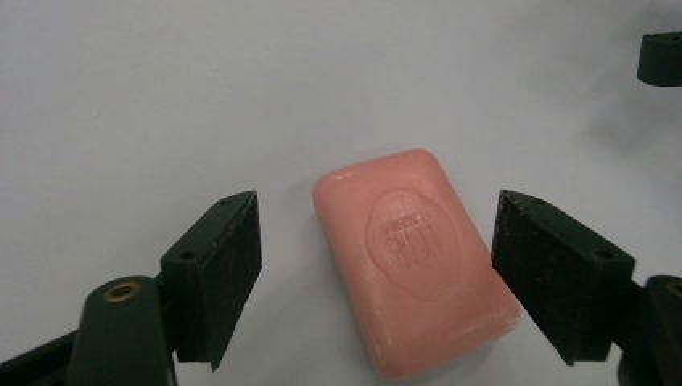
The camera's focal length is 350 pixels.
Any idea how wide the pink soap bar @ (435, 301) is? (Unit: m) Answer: Approx. 0.051 metres
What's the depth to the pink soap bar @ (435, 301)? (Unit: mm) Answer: Approx. 113 millimetres
